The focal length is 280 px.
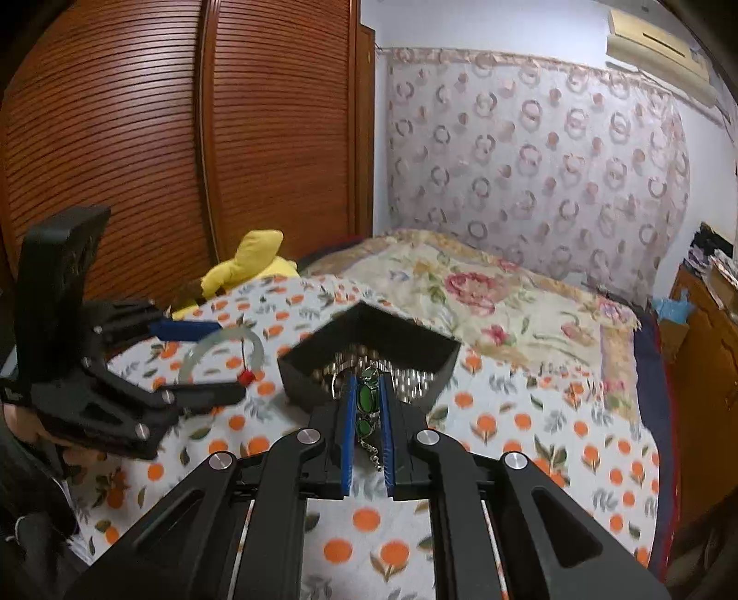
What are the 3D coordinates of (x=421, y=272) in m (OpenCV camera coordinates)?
(0.222, -0.161, 1.144)

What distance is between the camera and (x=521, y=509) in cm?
4.6

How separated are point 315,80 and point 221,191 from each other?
606 mm

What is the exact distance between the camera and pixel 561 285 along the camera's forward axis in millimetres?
1073

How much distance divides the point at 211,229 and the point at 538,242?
1919 mm

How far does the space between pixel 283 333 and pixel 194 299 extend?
0.357 meters

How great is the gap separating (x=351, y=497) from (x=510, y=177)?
6.594 feet

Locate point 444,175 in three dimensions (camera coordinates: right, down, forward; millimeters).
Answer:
(572, -1000, 1871)

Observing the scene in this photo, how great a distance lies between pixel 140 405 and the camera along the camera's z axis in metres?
0.103

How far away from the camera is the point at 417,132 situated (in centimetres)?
181.0

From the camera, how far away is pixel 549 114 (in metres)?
1.209

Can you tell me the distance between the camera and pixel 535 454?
212 mm

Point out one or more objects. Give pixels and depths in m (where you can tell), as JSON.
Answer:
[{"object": "box", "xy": [406, 323], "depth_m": 0.300}, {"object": "bangle", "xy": [256, 344]}, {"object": "green-stone chain", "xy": [367, 397]}]

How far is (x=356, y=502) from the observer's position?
0.189m

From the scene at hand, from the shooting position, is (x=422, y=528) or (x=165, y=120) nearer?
(x=422, y=528)

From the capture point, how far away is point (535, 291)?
1.036 meters

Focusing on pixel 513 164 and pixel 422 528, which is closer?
pixel 422 528

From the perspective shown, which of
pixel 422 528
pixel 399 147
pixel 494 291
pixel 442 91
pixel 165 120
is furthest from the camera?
pixel 399 147
